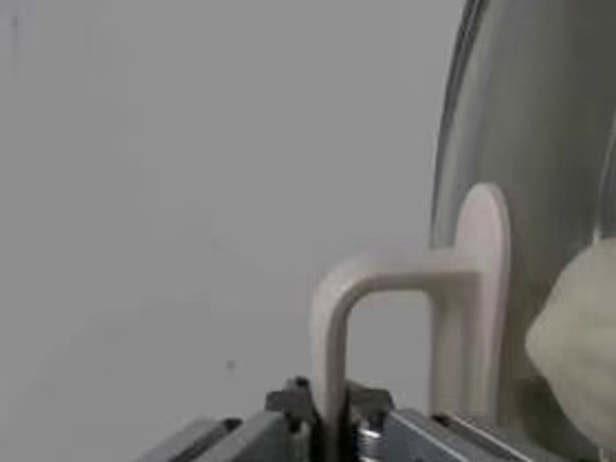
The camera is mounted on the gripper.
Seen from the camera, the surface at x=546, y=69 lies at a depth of 10.6 in.
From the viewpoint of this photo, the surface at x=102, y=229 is 18.7 in away.
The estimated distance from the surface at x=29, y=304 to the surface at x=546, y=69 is 14.2 in.
